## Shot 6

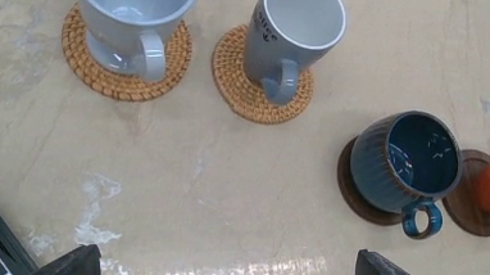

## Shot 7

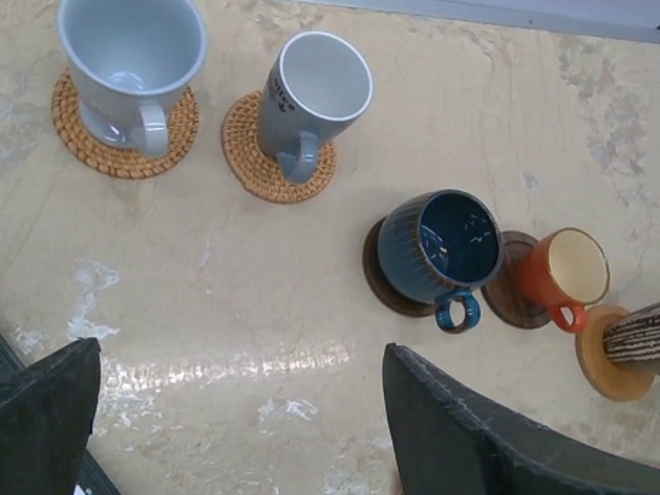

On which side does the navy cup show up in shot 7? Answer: right
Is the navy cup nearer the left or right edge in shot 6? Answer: right
